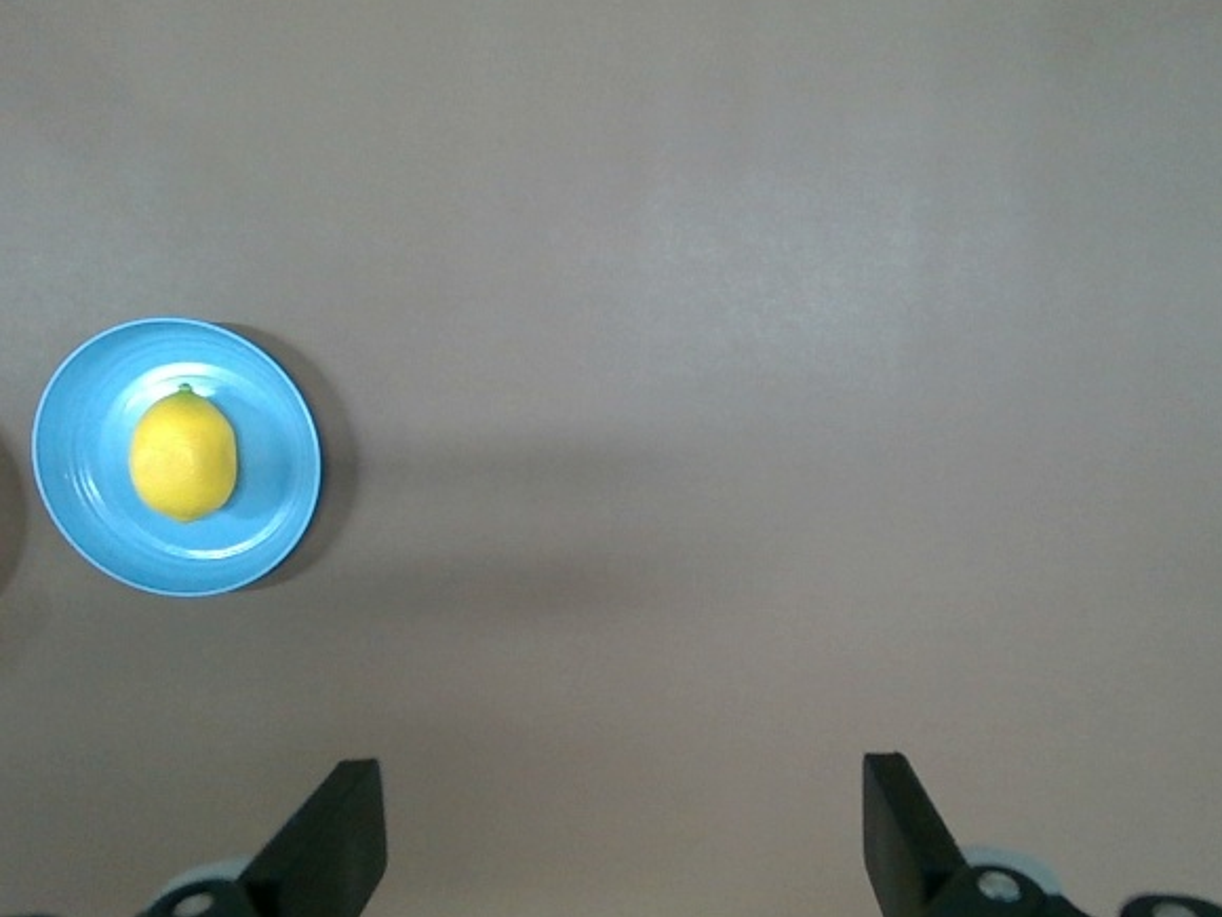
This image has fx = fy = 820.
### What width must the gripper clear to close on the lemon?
Approximately 7.3 cm.

